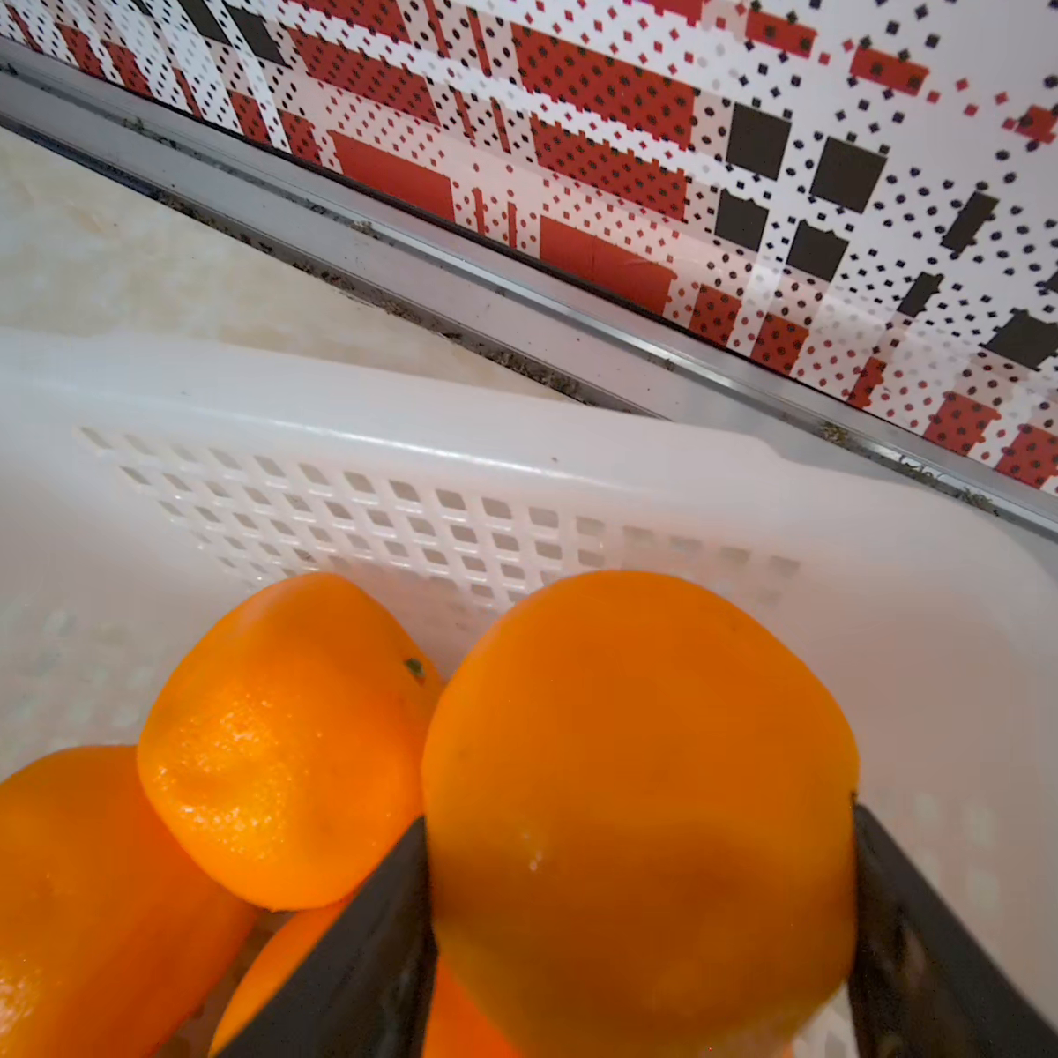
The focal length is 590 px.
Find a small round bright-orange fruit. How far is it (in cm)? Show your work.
Pixel: (640, 769)
Edge pixels: (426, 814), (852, 814)
Size in pixels = 852 - 426 = 426 px
Actual size ≈ 6.3 cm
Depth = focal length * actual size / size in pixels = 590 * 6.3 / 426 = 8.7 cm
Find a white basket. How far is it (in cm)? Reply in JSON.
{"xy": [34, 501], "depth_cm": 15.7}
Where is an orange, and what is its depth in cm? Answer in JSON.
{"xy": [281, 740], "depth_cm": 13.4}
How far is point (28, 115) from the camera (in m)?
0.31
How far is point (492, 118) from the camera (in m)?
0.23
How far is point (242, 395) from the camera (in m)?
0.13
